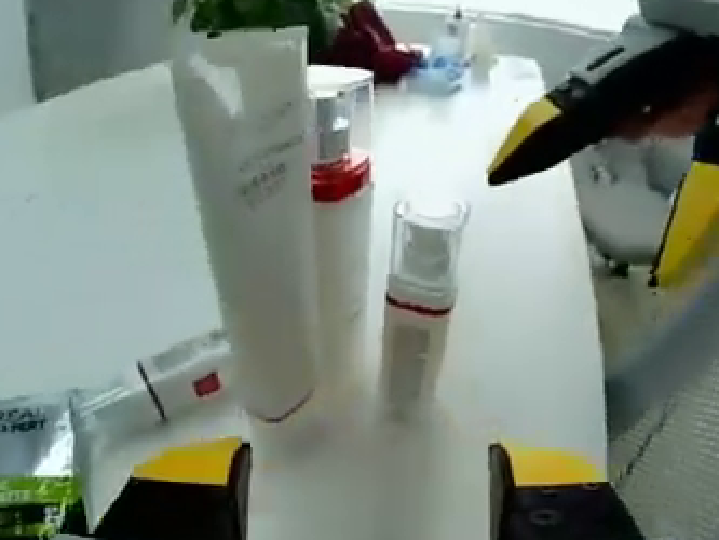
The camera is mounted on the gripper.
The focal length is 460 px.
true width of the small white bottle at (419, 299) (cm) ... 2.6
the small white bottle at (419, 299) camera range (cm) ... 18.3
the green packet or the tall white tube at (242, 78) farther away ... green packet
